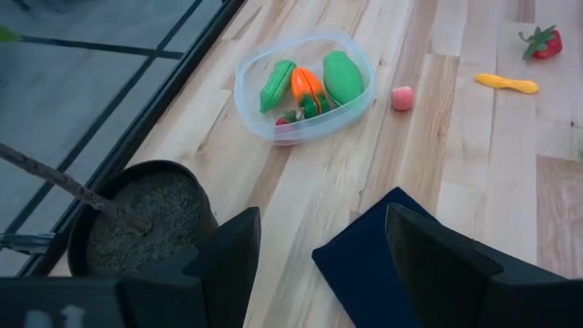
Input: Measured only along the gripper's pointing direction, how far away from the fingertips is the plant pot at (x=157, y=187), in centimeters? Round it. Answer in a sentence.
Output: The fingertips would draw even with the plant pot at (x=157, y=187) after a forward move of 16 centimeters.
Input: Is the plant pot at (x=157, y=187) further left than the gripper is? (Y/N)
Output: Y
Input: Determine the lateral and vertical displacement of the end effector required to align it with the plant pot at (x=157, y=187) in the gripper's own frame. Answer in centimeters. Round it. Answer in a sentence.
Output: In the gripper frame, pointing the fingers straight at the plant pot at (x=157, y=187) calls for a shift of 14 centimeters left and 6 centimeters down.
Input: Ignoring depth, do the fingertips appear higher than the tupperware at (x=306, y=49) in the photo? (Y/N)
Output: N.
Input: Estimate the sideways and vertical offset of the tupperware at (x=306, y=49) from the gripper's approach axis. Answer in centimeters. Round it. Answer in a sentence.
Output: The in-plane displacement from the gripper axis to the tupperware at (x=306, y=49) amounts to 1 centimeter to the right and 7 centimeters up.
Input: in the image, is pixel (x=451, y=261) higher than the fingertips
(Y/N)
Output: N.
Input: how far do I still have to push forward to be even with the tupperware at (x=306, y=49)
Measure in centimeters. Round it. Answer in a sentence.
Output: The forward distance from the fingertips along the approach axis to the tupperware at (x=306, y=49) is 42 centimeters.
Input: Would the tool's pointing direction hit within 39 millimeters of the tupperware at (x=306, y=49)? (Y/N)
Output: N
